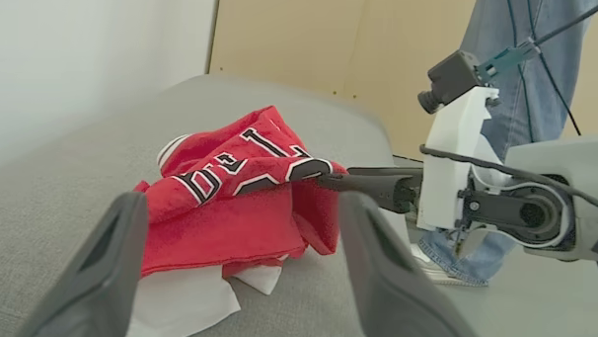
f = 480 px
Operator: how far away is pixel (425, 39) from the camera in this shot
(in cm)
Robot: The camera is 223.8 centimetres from pixel (425, 39).
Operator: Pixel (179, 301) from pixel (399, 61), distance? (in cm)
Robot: They're about 204.6 centimetres apart.
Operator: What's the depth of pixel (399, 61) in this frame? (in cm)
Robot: Approximately 227.5 centimetres.
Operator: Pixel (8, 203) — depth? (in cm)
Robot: 49.0 centimetres, roughly.
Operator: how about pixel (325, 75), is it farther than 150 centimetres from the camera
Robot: yes
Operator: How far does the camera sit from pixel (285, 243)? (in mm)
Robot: That's 418 millimetres.
